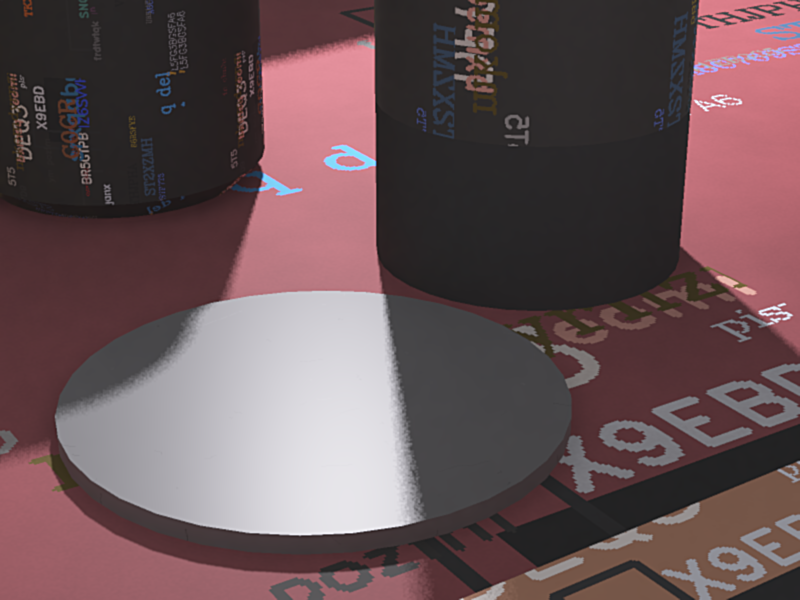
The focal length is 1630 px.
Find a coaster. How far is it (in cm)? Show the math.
Position in the image: (313, 422)
Endpoints: (56, 423), (570, 423)
Apparent size = 570 - 56 = 514 px
Physical size ~ 10.1 cm
Depth = focal length * physical size / apparent size = 1630 * 10.1 / 514 = 32.0 cm
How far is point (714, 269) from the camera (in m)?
0.40
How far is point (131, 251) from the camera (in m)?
0.41
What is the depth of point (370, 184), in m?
0.45
